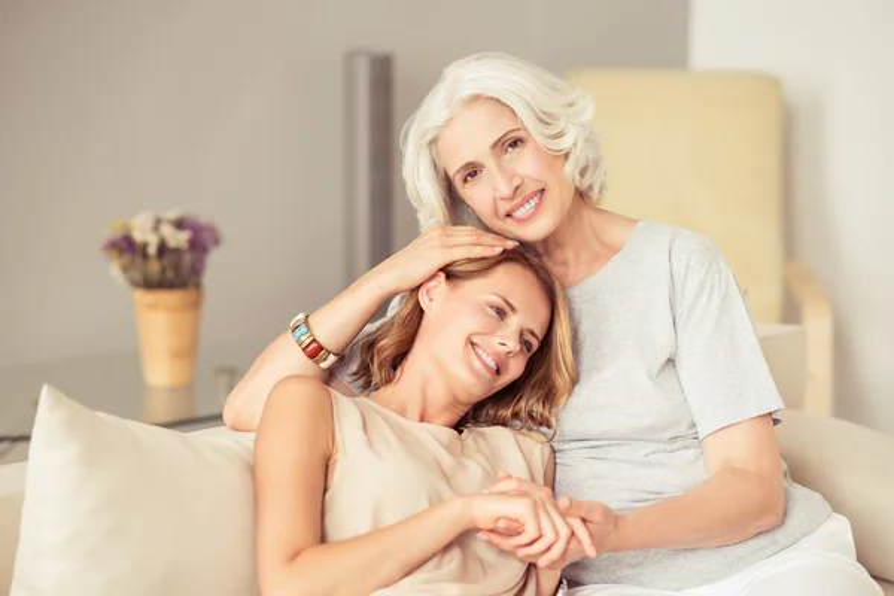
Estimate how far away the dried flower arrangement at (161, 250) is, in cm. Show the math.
Opposite edges: (104, 240), (218, 246)
True size ≈ 16.9 cm
Apparent size = √((218 - 104)² + (246 - 240)²) = 114 px
Focal length ≈ 2140 px
Depth = focal length × true size / apparent size = 2140 × 16.9 / 114 = 317.2 cm
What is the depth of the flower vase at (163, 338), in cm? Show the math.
Opposite edges: (167, 289), (167, 388)
True size ≈ 14.9 cm
Apparent size = 388 - 289 = 99 px
Depth = focal length × true size / apparent size = 2140 × 14.9 / 99 = 322.1 cm
